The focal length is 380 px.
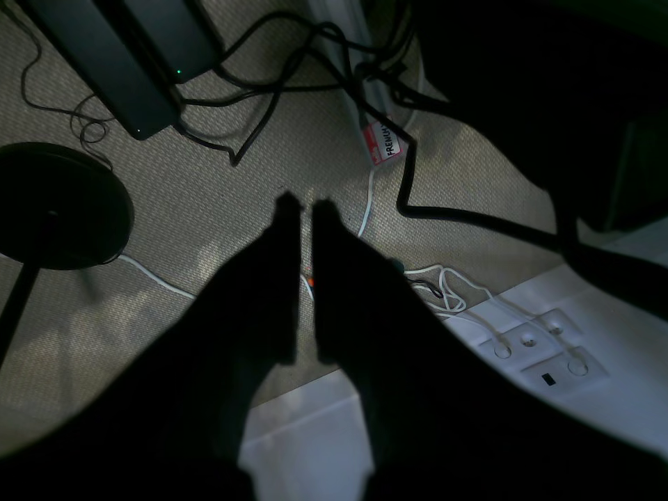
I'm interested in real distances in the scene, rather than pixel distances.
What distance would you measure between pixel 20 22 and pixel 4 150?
6.81 inches

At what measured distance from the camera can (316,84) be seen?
551 millimetres

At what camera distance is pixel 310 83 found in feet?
1.803

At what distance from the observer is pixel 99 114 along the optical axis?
0.493 m

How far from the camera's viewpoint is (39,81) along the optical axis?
44.8 centimetres

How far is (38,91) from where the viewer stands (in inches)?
17.89

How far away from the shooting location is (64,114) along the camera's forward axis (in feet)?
1.573

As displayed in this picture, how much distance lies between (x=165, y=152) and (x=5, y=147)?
0.207 meters

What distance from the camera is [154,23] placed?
43.2 cm

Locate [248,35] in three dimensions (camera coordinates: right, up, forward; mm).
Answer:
(-112, 280, 486)

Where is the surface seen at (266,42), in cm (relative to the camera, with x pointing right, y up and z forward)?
(-9.0, 27.6, 49.8)

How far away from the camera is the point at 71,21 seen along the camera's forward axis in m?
0.394

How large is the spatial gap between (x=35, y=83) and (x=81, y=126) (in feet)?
0.225

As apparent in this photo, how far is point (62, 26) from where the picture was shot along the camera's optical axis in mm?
395

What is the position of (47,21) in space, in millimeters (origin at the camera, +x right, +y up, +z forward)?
(-312, 250, 390)
